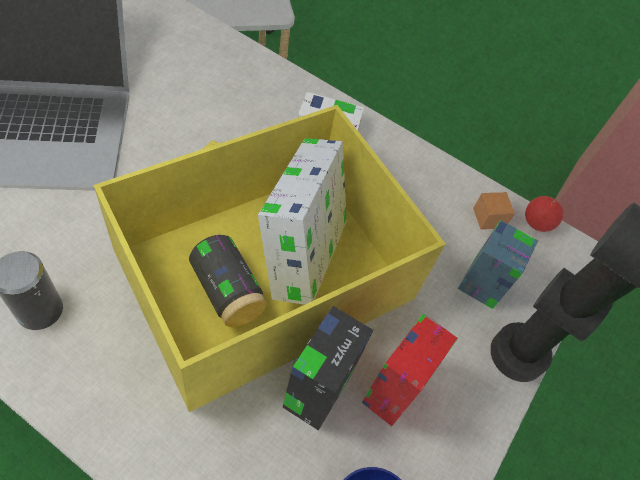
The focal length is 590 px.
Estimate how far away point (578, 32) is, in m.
2.829
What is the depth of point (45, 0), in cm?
102.9
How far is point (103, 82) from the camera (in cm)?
111.5
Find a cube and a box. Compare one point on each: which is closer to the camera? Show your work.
Cube: pixel (493, 209), depth: about 103.8 cm
Box: pixel (409, 369), depth: about 73.6 cm
Compare the depths: 73.6 < 103.8
Answer: box
